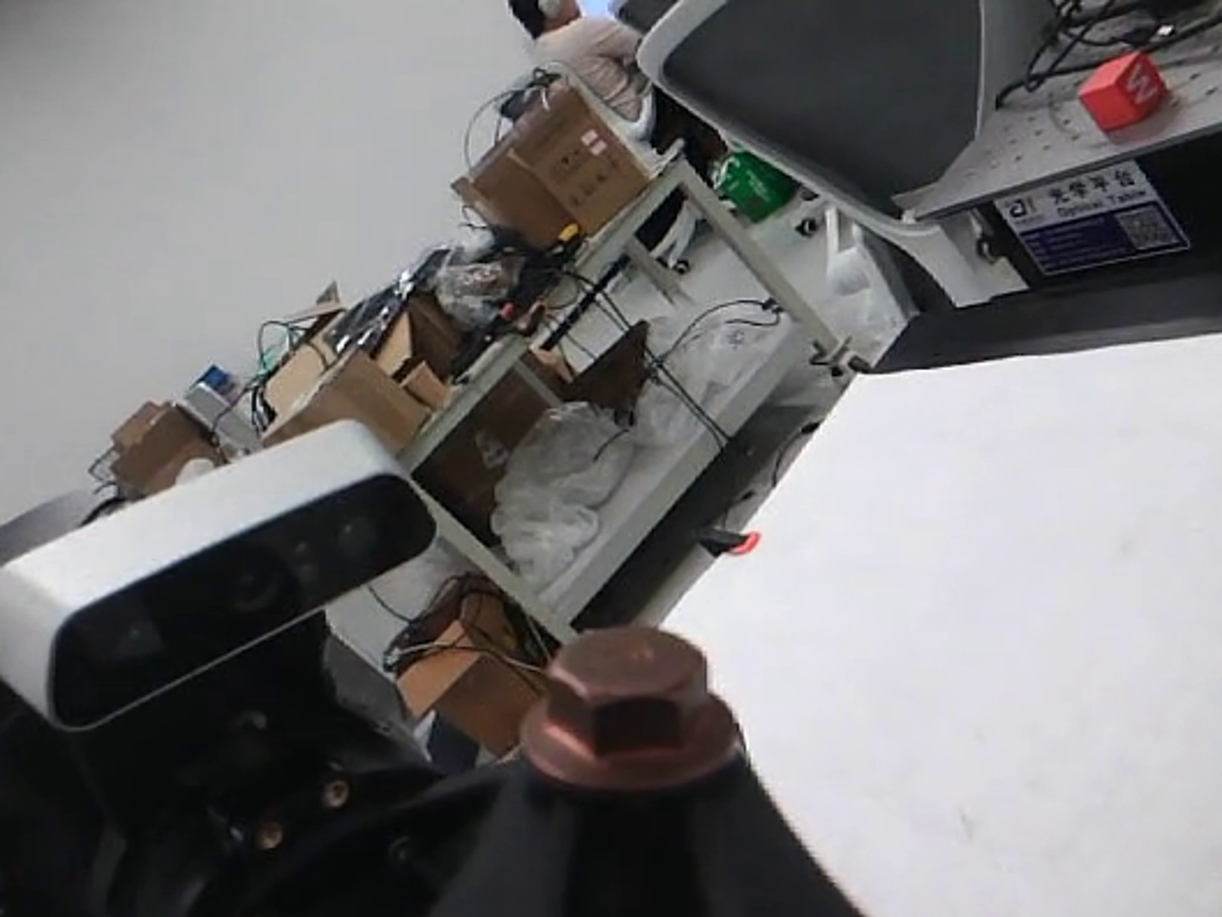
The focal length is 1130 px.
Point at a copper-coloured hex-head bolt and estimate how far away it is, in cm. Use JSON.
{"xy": [631, 721], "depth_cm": 10.1}
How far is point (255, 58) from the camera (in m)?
3.957
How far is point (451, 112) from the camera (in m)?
4.163
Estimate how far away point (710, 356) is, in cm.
314.0
